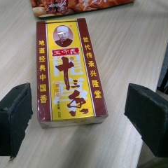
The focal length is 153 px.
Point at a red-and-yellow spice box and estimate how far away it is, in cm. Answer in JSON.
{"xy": [69, 70], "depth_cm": 14.4}
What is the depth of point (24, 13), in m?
0.218
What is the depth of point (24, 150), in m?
0.134
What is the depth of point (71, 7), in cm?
21.5
